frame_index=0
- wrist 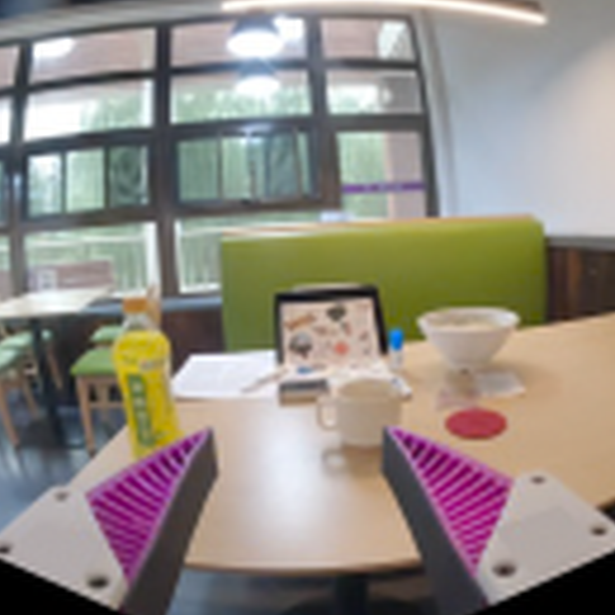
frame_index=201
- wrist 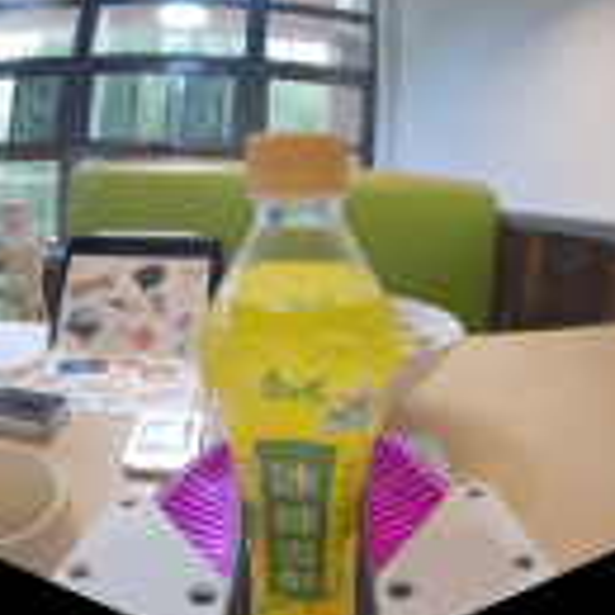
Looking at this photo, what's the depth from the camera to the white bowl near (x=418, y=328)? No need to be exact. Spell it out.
Forty-five centimetres

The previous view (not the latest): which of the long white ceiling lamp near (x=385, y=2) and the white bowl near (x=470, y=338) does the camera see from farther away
The long white ceiling lamp

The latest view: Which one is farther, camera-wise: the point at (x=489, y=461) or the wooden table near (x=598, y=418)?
The wooden table near (x=598, y=418)

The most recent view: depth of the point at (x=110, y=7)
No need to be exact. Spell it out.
Two hundred thirty centimetres

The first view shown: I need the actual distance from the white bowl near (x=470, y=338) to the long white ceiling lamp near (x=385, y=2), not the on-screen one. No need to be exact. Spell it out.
One hundred seventeen centimetres

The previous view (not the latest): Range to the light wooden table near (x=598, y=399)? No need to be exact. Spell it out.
Fifty-three centimetres

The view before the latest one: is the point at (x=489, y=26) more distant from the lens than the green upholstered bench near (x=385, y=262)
Yes

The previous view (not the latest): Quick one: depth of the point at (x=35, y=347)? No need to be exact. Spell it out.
Two hundred four centimetres

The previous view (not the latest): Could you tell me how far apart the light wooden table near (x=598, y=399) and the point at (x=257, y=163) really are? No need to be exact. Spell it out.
Three hundred thirty-one centimetres

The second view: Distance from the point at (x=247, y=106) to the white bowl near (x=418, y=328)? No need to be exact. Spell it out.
Two hundred ninety-four centimetres

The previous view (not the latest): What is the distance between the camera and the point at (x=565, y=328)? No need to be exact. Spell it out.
Ninety-five centimetres

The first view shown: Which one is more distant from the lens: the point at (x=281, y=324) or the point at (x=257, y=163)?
The point at (x=257, y=163)

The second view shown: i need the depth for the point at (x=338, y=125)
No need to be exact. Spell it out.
Three hundred thirteen centimetres

